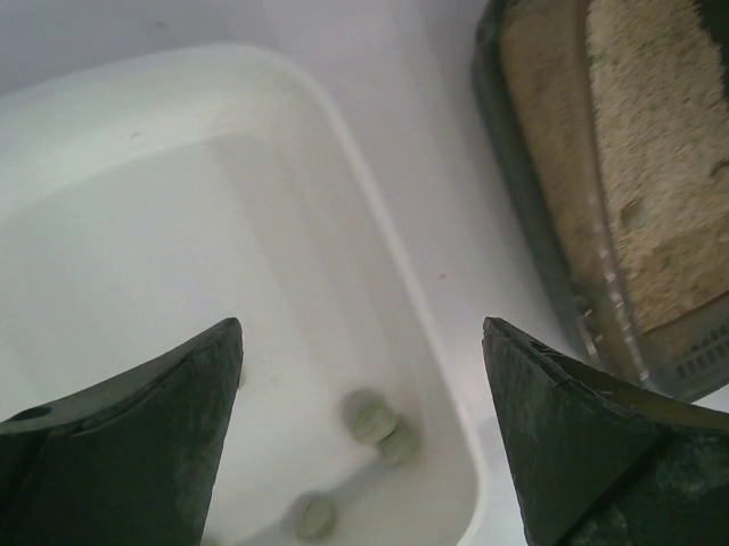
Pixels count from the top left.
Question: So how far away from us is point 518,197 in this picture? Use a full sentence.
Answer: In this image, the depth of point 518,197 is roughly 33.2 centimetres.

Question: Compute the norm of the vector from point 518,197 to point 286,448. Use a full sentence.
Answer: Between point 518,197 and point 286,448, the distance is 26.0 centimetres.

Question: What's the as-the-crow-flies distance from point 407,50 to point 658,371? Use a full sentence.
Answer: The 3D distance between point 407,50 and point 658,371 comes to 30.4 centimetres.

